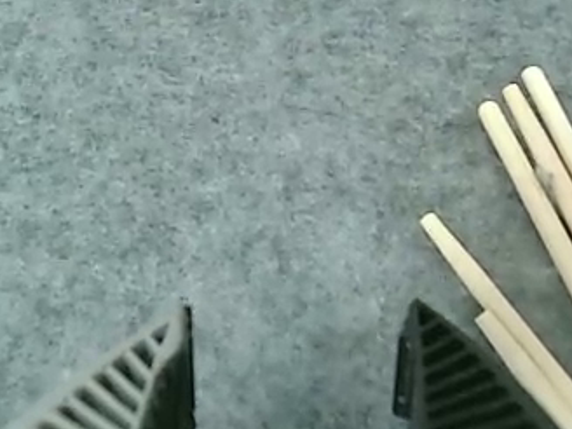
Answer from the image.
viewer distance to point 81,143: 210 mm.
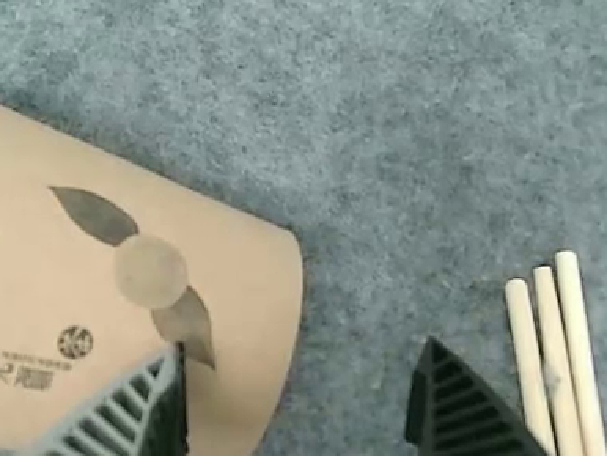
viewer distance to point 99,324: 124 mm.
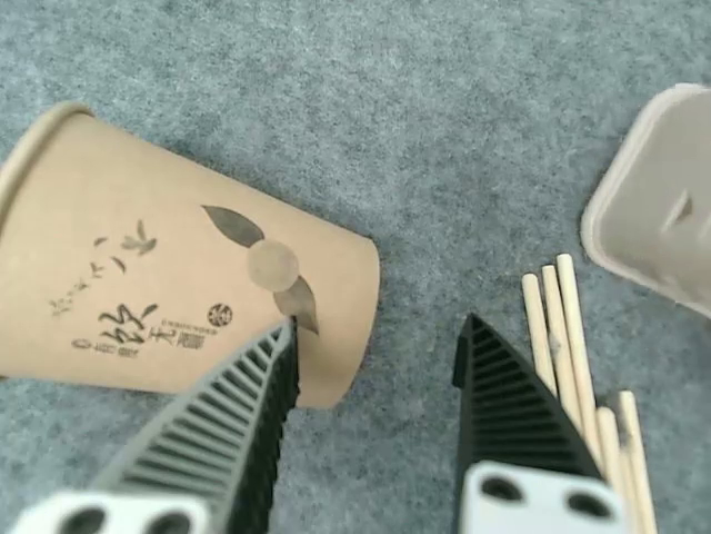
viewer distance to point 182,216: 128 mm.
